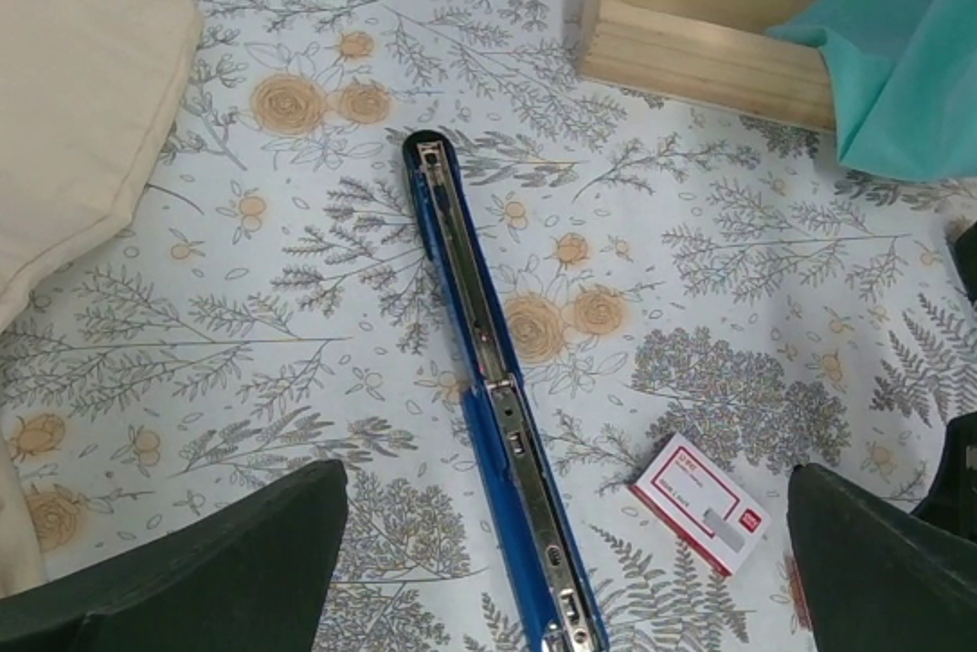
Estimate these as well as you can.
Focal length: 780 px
In the real world, the longest dimension of the box is about 0.066 m.
In reality, the box is 0.039 m wide.
The direct distance between the box @ (x=690, y=492) and the cloth @ (x=0, y=78) works out to 0.396 m.
